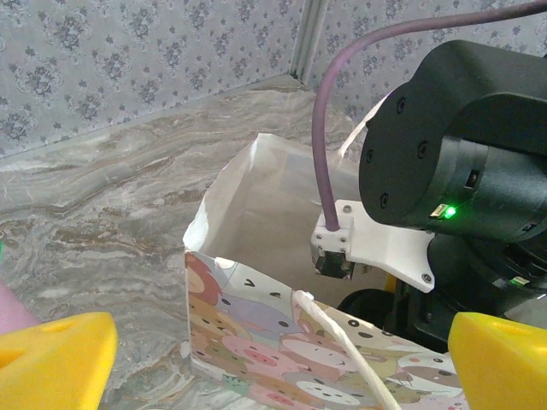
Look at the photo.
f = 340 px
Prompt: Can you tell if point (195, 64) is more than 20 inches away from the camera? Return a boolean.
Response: true

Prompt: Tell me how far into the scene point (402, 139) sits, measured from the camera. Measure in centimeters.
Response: 12.6 centimeters

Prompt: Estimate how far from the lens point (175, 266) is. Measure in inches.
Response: 18.2 inches

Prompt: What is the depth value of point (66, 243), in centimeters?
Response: 45.3 centimeters

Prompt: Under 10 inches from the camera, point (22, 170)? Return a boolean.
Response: false

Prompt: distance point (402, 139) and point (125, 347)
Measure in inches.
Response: 15.3 inches

